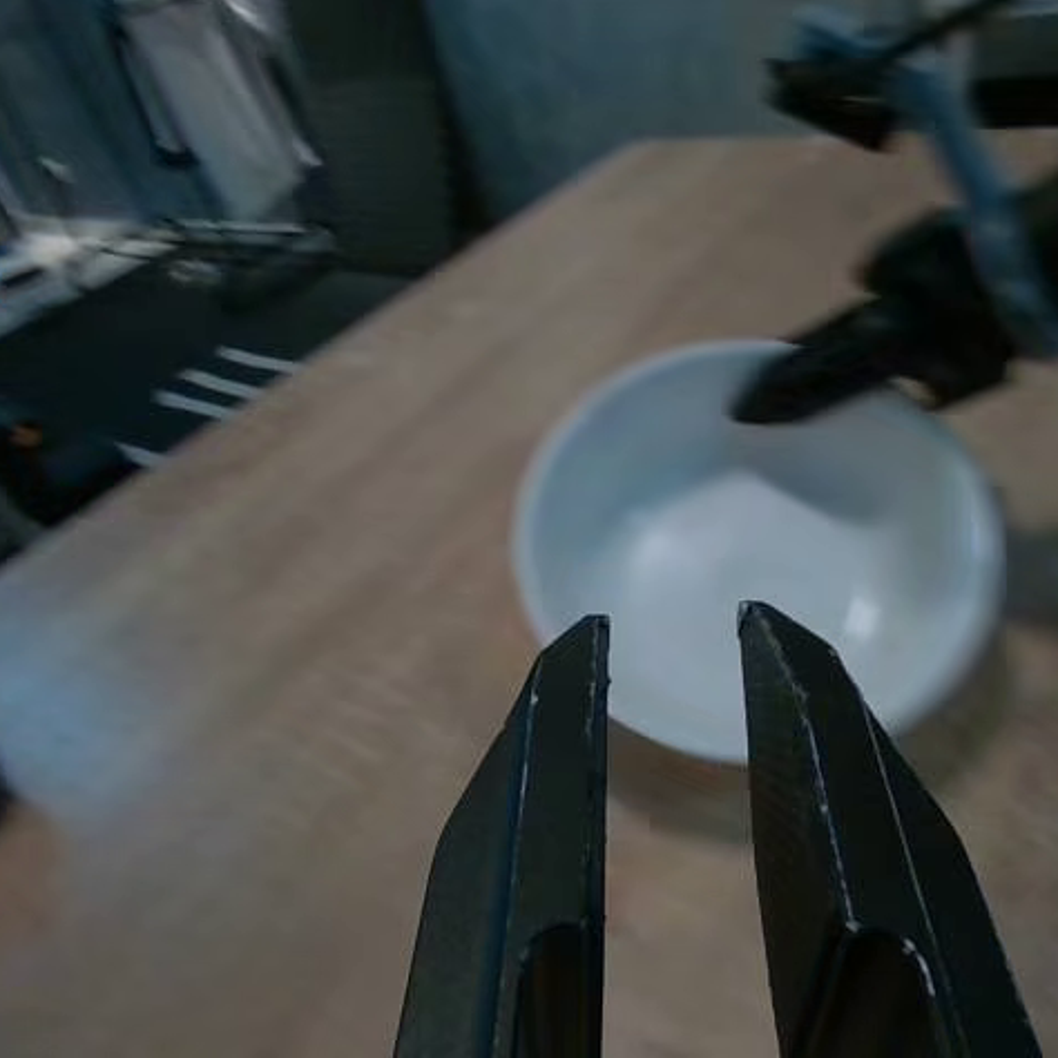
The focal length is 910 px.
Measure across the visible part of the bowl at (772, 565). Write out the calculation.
True size ~ 16.6 cm
Opposite edges: (532, 460), (977, 656)
Size in pixels = sqrt((977 - 532)**2 + (656 - 460)**2) = 486 px
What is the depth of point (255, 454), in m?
0.584
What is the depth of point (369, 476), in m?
0.537
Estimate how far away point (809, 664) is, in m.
0.088
